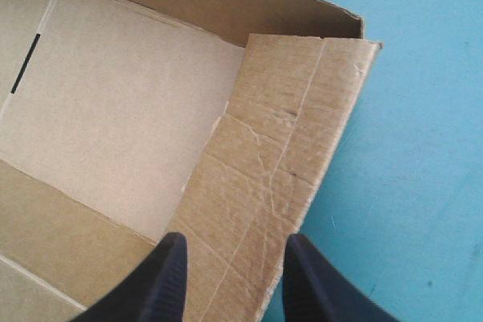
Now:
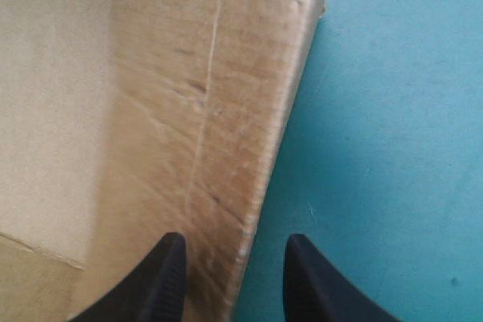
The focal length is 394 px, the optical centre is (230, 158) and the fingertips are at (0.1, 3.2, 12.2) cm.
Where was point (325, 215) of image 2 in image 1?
[342, 225]
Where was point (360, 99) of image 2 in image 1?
[376, 148]
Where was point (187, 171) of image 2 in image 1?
[274, 160]
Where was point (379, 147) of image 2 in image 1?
[386, 182]
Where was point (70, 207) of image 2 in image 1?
[153, 197]
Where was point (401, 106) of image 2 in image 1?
[404, 156]
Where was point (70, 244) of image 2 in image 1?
[147, 225]
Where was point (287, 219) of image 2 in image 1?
[315, 223]
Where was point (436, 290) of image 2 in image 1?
[416, 289]
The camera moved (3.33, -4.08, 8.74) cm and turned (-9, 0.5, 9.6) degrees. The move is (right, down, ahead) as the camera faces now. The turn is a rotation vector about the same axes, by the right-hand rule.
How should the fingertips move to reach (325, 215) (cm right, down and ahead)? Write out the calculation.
Match in image 1: (342, 225)
Lens distortion: small
Corrected for the turn = (342, 225) rotated by (9, -0.5, -9.6) degrees = (341, 144)
Shift in y = 144 − 215 = -71 px
Pixels from centre = 144 − 158 = -14 px
Depth = (focal length × move down − pixels from centre × move ahead) ÷ shift = (394 × (-4.08) − (-14) × 8.74) ÷ (-71) = (-1607.52 − (-122.36)) ÷ (-71) = -1485.16 ÷ (-71) = 20.9 cm
Right of the camera = (x − centre x) × depth ÷ focal length = (325 − 230) × 20.9 ÷ 394 = 5.0 cm
Down from the camera = (y − centre y) × depth ÷ focal length = (215 − 158) × 20.9 ÷ 394 = 3.0 cm
Offset = (right, down, depth) − fingertips = (5.0, 3.0, 20.9) − (0.1, 3.2, 12.2) = (4.9, -0.2, 8.7) cm
Is that point where the fingertips would close? no
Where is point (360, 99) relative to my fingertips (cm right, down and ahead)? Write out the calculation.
Match in image 1: (376, 148)
Lens distortion: small
Corrected for the turn = (376, 148) rotated by (9, -0.5, -9.6) degrees = (366, 61)
Shift in y = 61 − 99 = -38 px
Pixels from centre = 61 − 158 = -97 px
Depth = (focal length × move down − pixels from centre × move ahead) ÷ shift = (394 × (-4.08) − (-97) × 8.74) ÷ (-38) = (-1607.52 − (-847.78)) ÷ (-38) = -759.74 ÷ (-38) = 20.0 cm
Right of the camera = (x − centre x) × depth ÷ focal length = (360 − 230) × 20.0 ÷ 394 = 6.6 cm
Down from the camera = (y − centre y) × depth ÷ focal length = (99 − 158) × 20.0 ÷ 394 = -3.0 cm
Offset = (right, down, depth) − fingertips = (6.6, -3.0, 20.0) − (0.1, 3.2, 12.2) = (6.5, -6.2, 7.8) cm
Is that point where the fingertips would close? no
